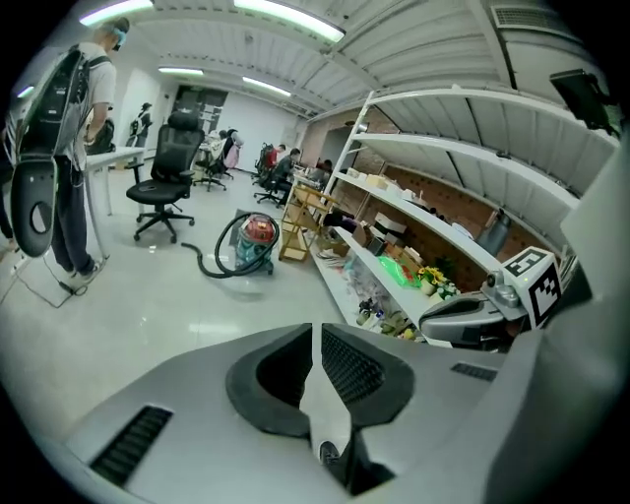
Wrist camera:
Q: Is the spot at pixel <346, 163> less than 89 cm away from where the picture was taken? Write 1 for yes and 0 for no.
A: 0
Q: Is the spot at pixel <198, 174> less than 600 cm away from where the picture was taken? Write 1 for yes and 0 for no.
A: 1
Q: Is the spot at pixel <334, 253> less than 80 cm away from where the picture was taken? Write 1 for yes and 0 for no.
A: 0
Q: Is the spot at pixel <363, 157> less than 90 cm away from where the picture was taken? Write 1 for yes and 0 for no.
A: 0
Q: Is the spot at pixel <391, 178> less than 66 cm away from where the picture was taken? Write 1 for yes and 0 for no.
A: 0
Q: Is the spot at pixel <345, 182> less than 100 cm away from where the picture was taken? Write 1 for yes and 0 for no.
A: 0
